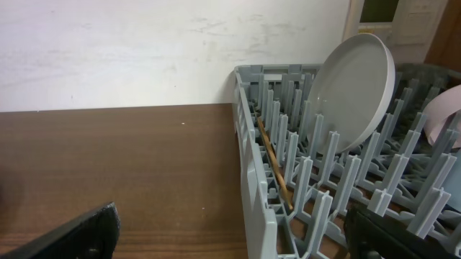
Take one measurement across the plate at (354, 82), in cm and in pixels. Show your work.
Physical size: about 18.2 cm
Edges: (321, 153), (378, 38)
Size in pixels = sqrt((378 - 321)^2 + (153 - 38)^2) = 128 px
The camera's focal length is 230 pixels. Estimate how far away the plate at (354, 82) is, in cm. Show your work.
Distance = focal length * physical size / size in pixels = 230 * 18.2 / 128 = 32.7 cm
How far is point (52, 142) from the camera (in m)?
0.463
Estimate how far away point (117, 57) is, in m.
0.549
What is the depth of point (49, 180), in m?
0.367
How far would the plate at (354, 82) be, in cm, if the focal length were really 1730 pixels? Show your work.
Distance = focal length * physical size / size in pixels = 1730 * 18.2 / 128 = 246.0 cm
